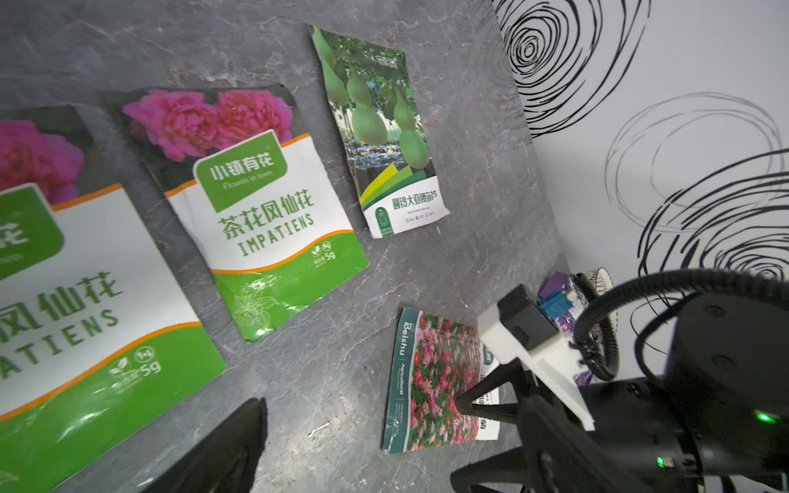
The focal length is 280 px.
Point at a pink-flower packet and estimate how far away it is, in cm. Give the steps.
Pixel: (264, 201)
Edge pixels: (179, 218), (312, 140)
Size in pixels = √((312 - 179)² + (218 - 140)²) = 154 px
Actual size ≈ 10.4 cm
Depth = focal length × actual size / size in pixels = 280 × 10.4 / 154 = 18.9 cm
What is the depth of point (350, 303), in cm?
22.4
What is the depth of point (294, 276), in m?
0.194
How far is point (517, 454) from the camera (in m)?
0.186
